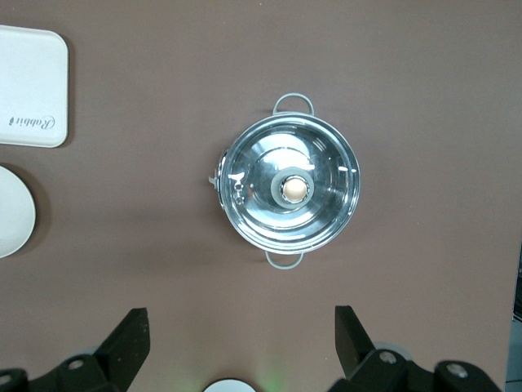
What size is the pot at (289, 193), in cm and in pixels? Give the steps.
Real span ≈ 24.6 cm
Opposite edges: (238, 232), (342, 135)
Span in the image = √((342 - 238)² + (232 - 135)²) = 142 px
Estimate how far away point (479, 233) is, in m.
0.71
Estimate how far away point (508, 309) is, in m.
0.74
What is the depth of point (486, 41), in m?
0.65
